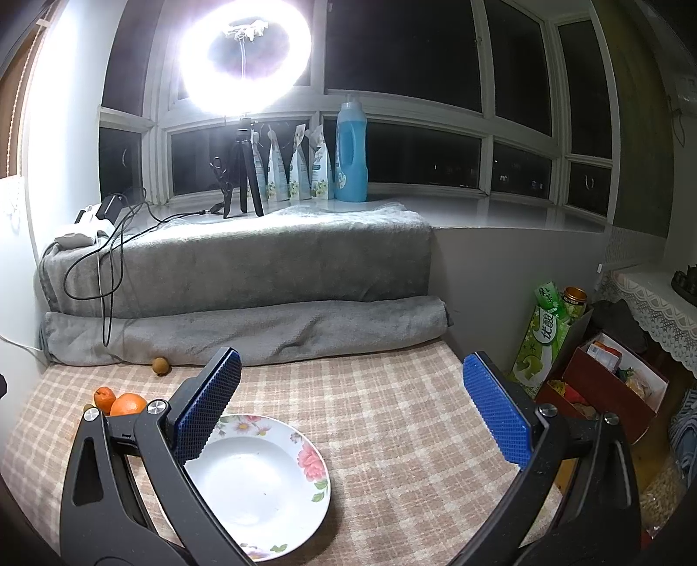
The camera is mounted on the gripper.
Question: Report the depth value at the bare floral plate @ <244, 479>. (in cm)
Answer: 20.3 centimetres

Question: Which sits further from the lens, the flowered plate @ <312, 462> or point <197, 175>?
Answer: point <197, 175>

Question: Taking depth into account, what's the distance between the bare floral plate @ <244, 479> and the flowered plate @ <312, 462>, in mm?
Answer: 79 millimetres

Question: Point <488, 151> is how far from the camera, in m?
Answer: 1.182 metres

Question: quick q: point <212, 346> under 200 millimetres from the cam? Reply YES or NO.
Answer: NO

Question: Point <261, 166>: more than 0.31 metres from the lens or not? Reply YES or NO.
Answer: YES

